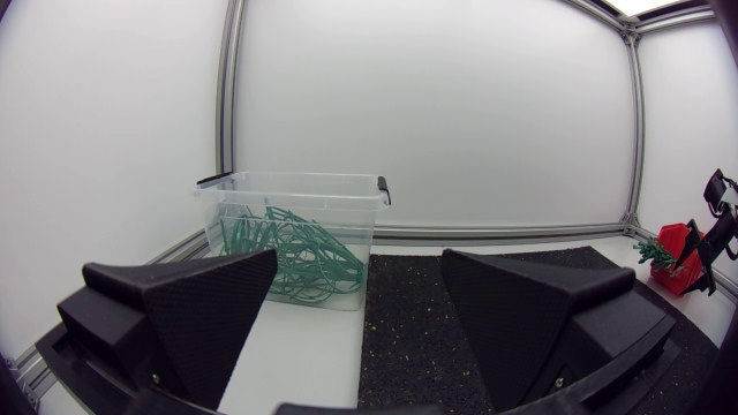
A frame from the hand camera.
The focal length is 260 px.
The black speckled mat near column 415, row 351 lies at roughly 10.1 in from the camera.
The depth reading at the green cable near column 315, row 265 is 13.1 in.
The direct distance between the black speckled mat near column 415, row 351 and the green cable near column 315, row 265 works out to 6.6 in.
